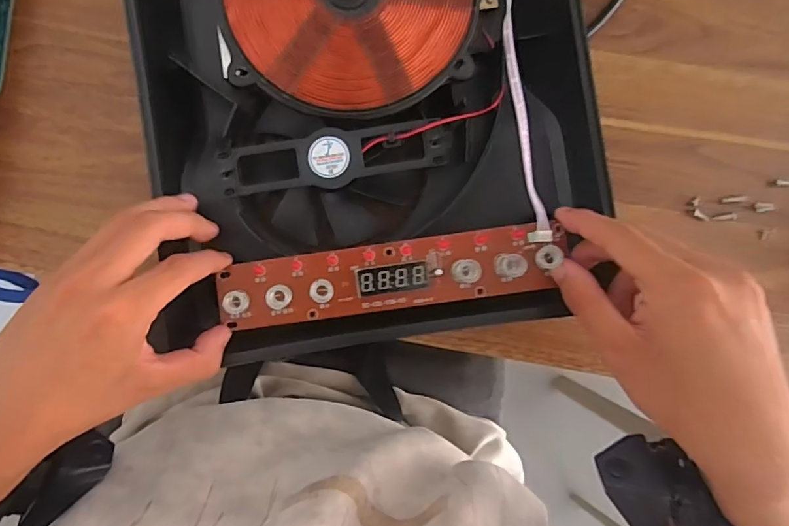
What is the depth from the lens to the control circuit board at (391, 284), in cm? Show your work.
Opposite edges: (218, 300), (565, 253)
True size across the view ≈ 20.5 cm
Apparent size = √((565 − 218)² + (300 − 253)²) = 350 px
Focal length ≈ 500 px
Depth = focal length × true size / apparent size = 500 × 20.5 / 350 = 29.3 cm
